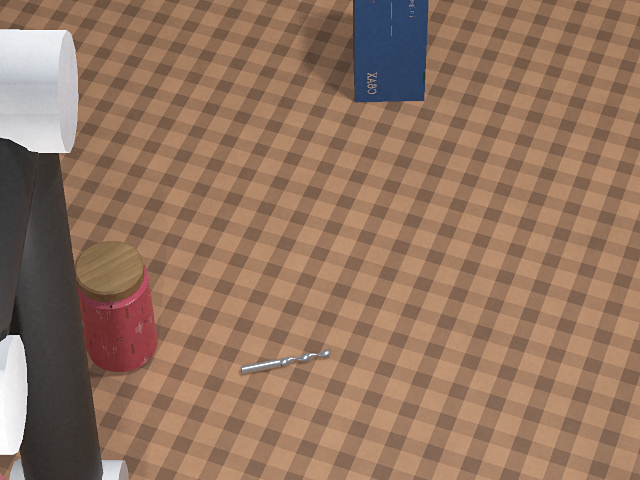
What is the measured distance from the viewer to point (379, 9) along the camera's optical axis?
1.799m

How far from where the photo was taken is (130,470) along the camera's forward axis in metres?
1.610

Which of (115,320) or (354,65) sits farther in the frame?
(354,65)

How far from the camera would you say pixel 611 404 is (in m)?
1.649

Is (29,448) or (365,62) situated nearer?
(29,448)

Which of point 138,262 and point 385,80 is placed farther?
point 385,80

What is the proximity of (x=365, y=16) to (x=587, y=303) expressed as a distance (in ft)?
1.221

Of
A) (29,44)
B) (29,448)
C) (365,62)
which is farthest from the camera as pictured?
(365,62)

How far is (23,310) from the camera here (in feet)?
4.124

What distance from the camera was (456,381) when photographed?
1.668 m

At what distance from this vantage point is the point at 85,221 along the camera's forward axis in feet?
5.913

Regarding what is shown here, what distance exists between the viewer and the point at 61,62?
44.91 inches

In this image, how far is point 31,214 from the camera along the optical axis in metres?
1.202

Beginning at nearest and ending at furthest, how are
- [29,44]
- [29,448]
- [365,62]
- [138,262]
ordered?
[29,44] < [29,448] < [138,262] < [365,62]

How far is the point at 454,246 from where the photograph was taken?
1774 mm

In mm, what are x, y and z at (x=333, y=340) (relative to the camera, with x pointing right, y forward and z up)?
(13, 1701, -97)

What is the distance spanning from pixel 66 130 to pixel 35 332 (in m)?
0.182

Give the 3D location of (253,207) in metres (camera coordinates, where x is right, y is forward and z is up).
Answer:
(-0.069, 1.811, 0.034)

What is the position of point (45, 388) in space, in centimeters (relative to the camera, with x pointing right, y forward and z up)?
(-20.5, 131.0, -11.1)

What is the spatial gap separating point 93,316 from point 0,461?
16.0 cm

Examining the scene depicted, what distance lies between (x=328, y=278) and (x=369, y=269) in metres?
0.042

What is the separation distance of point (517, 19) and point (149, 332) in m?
0.606

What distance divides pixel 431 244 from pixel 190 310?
9.98 inches
